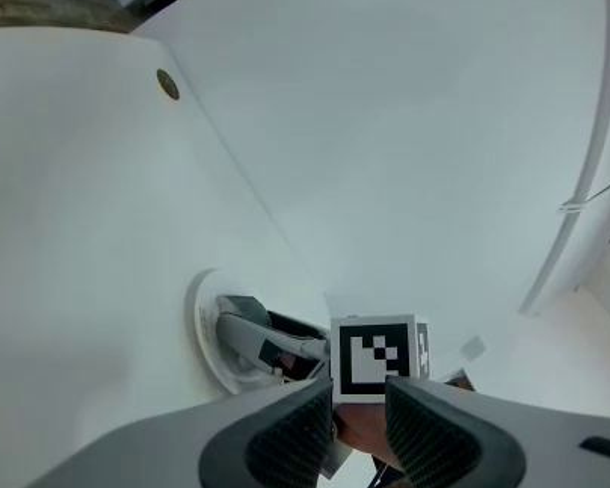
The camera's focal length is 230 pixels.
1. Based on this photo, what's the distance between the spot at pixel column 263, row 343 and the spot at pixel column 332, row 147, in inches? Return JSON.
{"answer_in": 18.5}
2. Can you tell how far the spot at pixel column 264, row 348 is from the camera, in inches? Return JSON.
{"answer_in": 7.7}
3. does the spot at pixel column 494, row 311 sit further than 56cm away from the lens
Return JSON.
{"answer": true}
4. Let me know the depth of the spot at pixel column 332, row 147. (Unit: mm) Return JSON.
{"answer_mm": 526}
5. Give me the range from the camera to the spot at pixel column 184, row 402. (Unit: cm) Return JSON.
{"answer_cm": 15.7}
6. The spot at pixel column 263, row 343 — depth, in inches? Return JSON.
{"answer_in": 7.7}
